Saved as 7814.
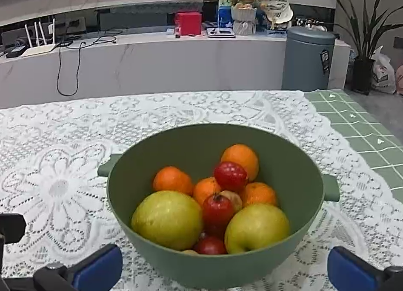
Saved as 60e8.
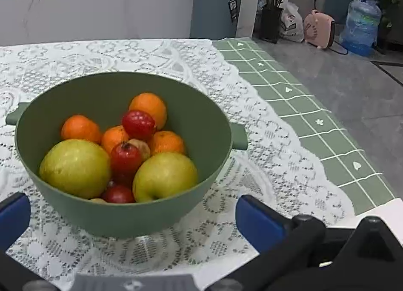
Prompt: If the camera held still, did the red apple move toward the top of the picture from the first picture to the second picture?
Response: yes

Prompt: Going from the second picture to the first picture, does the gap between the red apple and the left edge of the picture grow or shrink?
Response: grow

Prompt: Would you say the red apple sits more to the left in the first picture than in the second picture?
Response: no

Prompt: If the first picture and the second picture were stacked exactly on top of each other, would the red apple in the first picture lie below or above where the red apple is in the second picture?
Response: below

